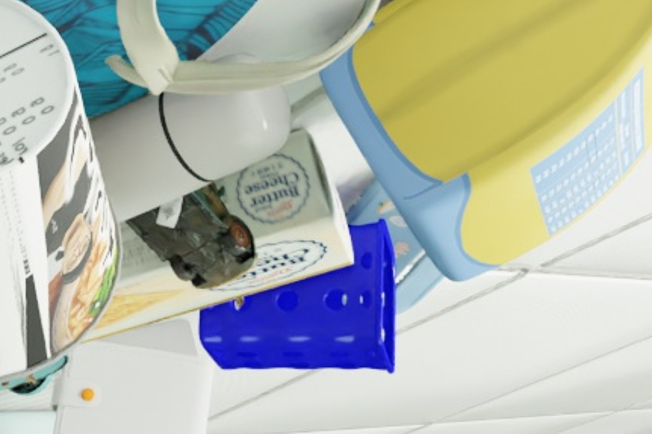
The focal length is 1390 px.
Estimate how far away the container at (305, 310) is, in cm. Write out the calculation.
Edge pixels: (199, 313), (395, 312)
Actual size ≈ 12.5 cm
Apparent size = √((395 - 199)² + (313 - 312)²) = 196 px
Depth = focal length · actual size / apparent size = 1390 · 12.5 / 196 = 88.6 cm
